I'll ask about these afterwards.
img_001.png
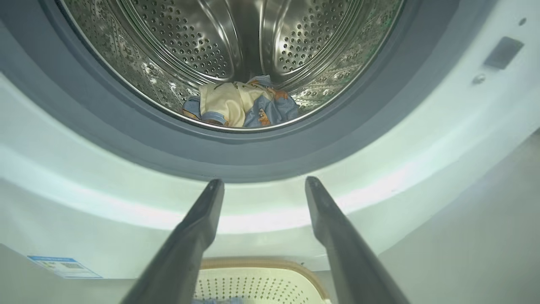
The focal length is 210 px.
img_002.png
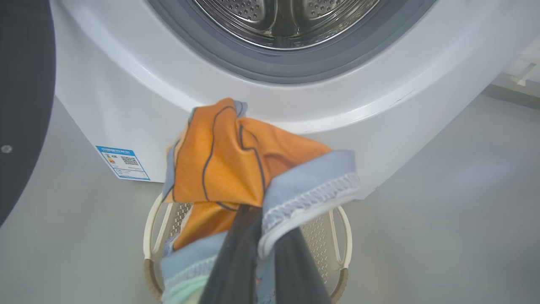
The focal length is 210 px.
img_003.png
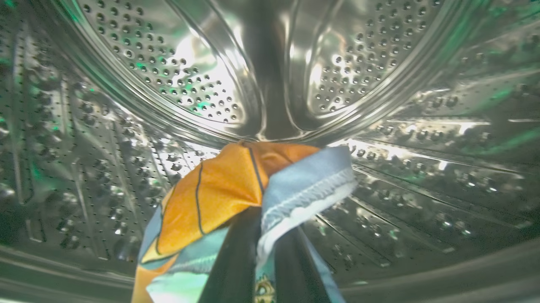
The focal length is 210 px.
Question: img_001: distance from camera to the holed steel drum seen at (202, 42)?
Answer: 42.5 cm

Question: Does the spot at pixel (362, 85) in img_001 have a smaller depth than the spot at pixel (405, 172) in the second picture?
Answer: yes

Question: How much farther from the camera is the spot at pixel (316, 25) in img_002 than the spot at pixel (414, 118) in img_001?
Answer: 31.5 cm

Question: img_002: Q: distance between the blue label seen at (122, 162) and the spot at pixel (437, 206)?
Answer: 77.5 cm

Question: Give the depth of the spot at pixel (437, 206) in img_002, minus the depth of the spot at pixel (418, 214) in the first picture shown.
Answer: 26.7 cm

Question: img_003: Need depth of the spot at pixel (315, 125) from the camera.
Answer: 27.4 cm

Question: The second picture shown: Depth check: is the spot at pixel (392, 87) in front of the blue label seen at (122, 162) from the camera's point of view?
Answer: yes

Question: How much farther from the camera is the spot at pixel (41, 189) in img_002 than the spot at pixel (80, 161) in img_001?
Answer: 25.1 cm

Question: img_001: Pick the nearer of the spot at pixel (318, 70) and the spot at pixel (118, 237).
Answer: the spot at pixel (118, 237)

